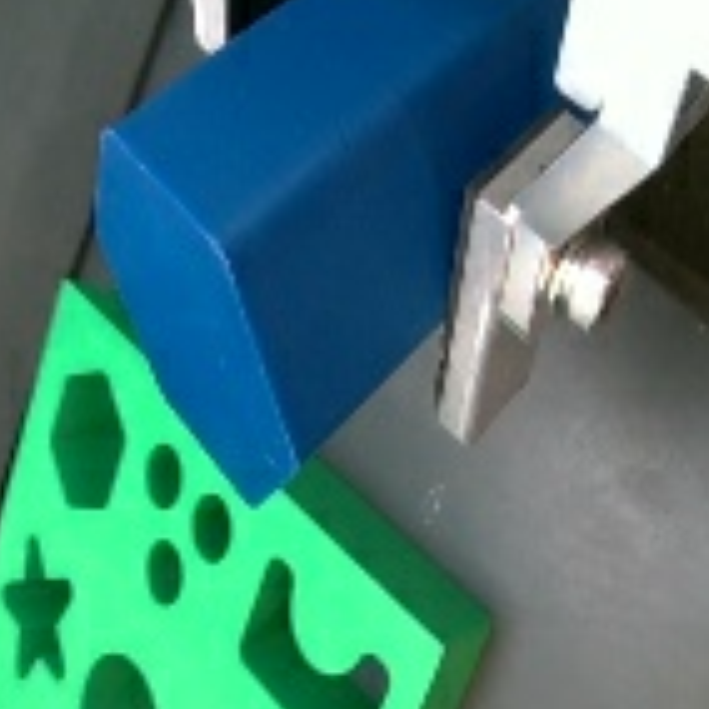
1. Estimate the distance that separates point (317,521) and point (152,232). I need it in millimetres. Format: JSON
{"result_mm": 192}
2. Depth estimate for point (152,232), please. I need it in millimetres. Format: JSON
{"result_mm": 118}
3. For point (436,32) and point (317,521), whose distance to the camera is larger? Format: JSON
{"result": "point (317,521)"}
